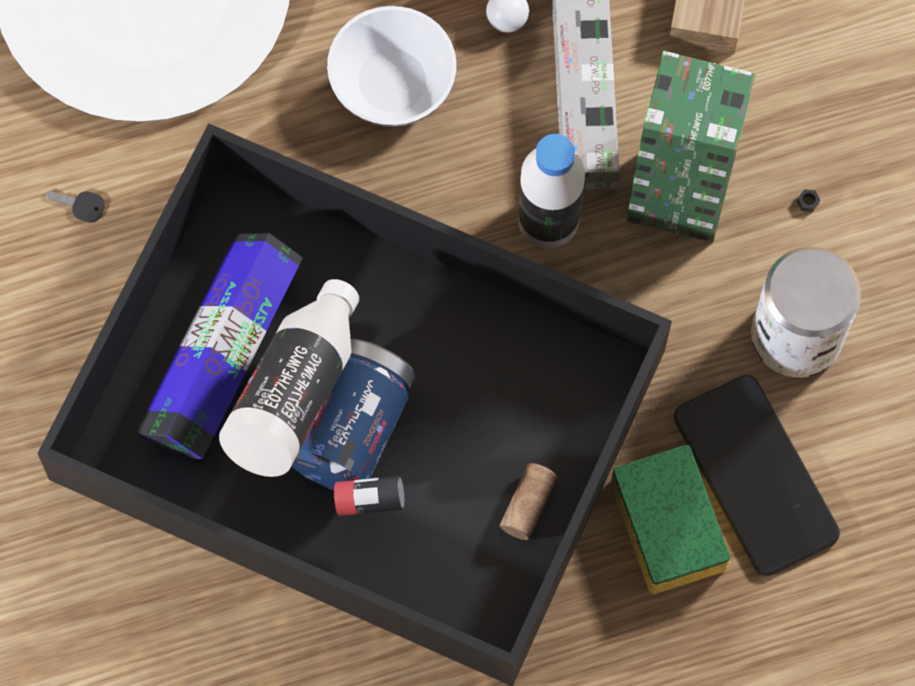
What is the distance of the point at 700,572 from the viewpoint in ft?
7.64

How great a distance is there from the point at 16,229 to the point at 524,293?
415 millimetres

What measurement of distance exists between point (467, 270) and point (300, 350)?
7.83 inches

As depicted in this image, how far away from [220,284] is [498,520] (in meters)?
0.29

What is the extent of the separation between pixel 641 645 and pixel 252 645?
302 millimetres

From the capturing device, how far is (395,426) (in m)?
2.39

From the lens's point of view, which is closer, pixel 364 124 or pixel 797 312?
pixel 797 312

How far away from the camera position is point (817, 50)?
8.204ft

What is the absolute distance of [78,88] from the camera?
97.26 inches

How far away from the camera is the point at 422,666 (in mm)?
2333

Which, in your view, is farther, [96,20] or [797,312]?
[96,20]

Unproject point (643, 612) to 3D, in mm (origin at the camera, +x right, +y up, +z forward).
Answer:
(144, -210, 2348)

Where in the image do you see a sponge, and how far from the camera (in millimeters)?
(669, 519), 2334 millimeters

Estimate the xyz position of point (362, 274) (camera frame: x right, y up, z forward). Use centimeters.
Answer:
(-7.6, 5.6, 243.2)

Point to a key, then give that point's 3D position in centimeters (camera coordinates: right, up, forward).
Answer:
(81, 204), at (-30.5, 11.2, 244.8)

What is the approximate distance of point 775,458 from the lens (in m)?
2.38

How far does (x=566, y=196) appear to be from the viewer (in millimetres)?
2345

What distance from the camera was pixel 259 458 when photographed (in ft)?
7.43
